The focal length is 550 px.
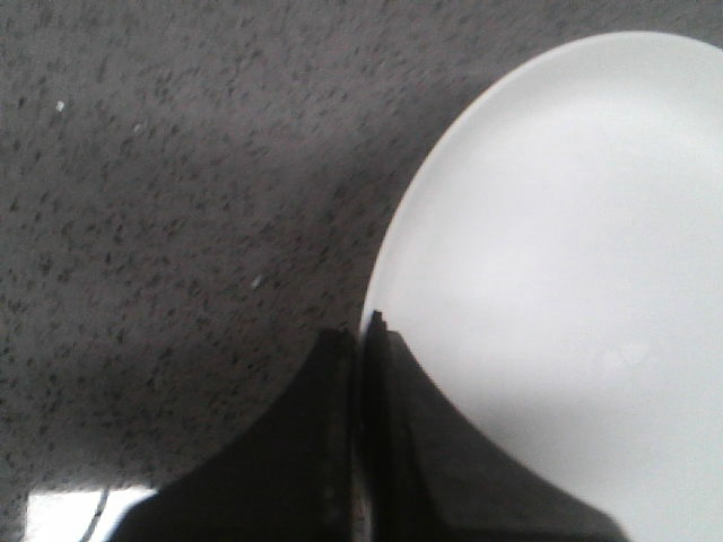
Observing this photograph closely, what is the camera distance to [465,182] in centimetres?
17.0

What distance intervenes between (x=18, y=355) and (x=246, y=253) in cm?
7.4

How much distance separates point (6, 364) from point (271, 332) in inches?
3.10

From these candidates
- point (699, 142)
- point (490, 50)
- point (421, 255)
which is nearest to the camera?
point (421, 255)

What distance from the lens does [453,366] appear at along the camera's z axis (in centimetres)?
16.9

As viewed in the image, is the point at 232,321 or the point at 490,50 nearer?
the point at 232,321

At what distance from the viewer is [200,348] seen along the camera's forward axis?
0.18 metres

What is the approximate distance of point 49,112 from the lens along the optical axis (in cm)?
18.5

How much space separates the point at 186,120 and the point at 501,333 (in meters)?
0.13

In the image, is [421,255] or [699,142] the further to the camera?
[699,142]

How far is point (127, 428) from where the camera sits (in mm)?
171

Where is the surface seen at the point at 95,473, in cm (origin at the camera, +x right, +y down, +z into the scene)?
(-8.0, 6.8, 16.7)

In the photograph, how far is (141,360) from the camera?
17.6 cm

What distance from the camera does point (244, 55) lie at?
204mm

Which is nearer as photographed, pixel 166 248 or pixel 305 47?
pixel 166 248

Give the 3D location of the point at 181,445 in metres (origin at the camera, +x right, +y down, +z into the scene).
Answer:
(-0.056, 0.062, 0.174)

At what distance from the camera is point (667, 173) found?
189 millimetres

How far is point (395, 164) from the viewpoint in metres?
0.21

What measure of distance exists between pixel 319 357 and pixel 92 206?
0.11m

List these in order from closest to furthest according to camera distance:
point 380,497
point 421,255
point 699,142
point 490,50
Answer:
point 380,497 < point 421,255 < point 699,142 < point 490,50

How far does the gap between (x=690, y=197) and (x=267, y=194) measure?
14.6 cm

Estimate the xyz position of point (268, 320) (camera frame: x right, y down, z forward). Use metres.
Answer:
(-0.032, 0.025, 0.187)

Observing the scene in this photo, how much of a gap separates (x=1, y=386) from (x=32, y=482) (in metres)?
0.03
